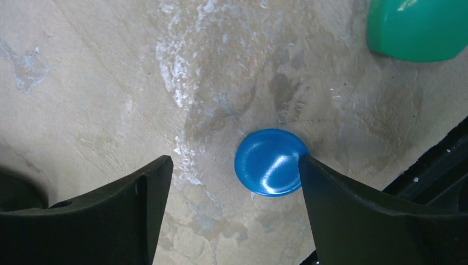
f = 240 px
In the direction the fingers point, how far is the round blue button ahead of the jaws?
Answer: about 7 millimeters
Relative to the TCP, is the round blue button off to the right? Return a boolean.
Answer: true
